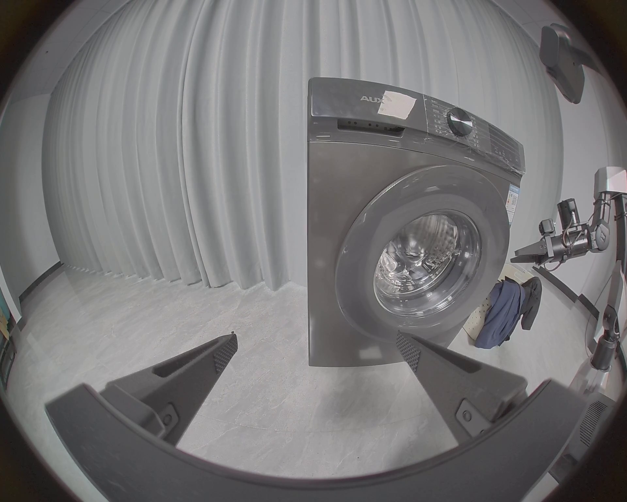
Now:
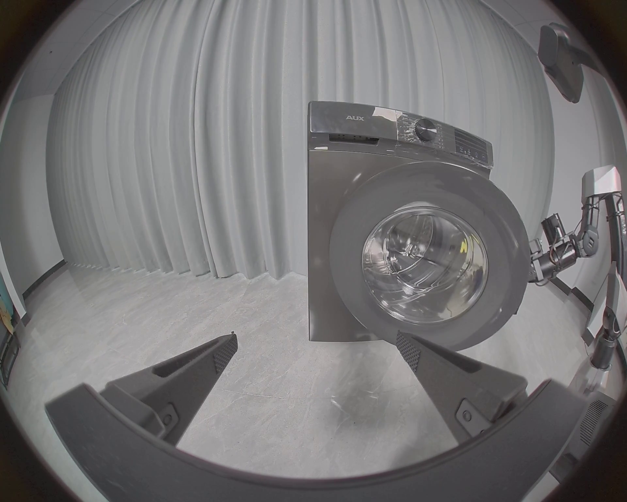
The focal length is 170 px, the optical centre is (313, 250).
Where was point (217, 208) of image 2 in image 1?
[207, 211]
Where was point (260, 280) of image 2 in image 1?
[255, 291]
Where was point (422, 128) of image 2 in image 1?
[456, 120]
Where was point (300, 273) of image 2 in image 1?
[299, 283]
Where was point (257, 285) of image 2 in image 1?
[253, 297]
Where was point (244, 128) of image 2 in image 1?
[236, 123]
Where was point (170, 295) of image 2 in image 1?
[160, 305]
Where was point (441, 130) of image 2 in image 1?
[475, 125]
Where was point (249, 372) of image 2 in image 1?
[241, 399]
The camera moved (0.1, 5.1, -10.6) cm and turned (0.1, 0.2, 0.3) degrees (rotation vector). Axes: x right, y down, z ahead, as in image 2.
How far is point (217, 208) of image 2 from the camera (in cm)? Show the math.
In image 1: (207, 211)
Lens distortion: too large to triangulate
Estimated depth: about 92.9 cm
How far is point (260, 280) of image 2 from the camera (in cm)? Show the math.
In image 1: (255, 291)
Lens distortion: small
Without the rotation = (255, 291) rotated by (-0.1, -0.2, -0.3) degrees = (255, 292)
Disparity in y = 292 - 280 = 12 px
Pixels from centre = 292 - 250 = 42 px
Depth = (focal length * move down - pixels from centre * move ahead) / disparity = (170 * 5.1 - 42 * (-10.6)) / 12 = (867 - (-445.2)) / 12 = 1312.2 / 12 = 109.4 cm
